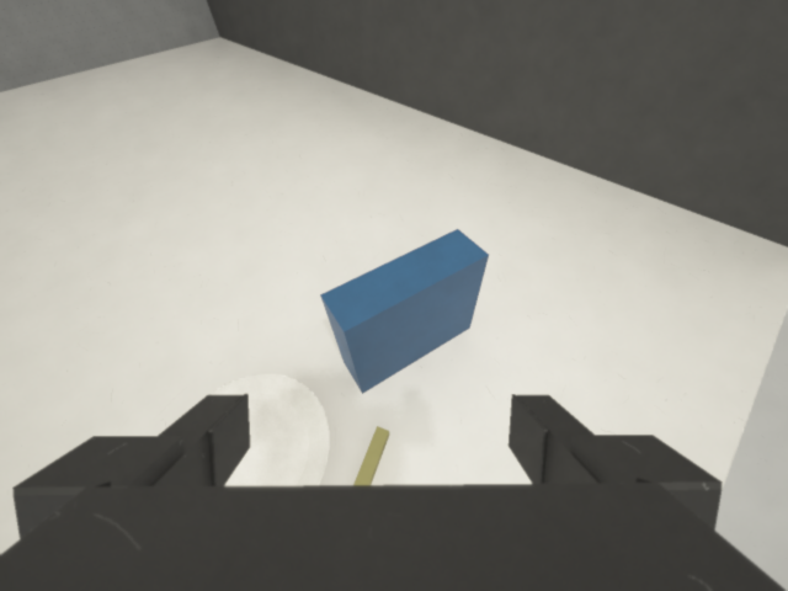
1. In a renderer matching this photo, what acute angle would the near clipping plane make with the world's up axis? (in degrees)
51 degrees
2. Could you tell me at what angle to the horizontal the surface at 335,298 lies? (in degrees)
0 degrees
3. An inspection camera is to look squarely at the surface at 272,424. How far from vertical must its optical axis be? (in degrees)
0 degrees
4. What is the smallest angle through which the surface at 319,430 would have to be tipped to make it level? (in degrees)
30 degrees
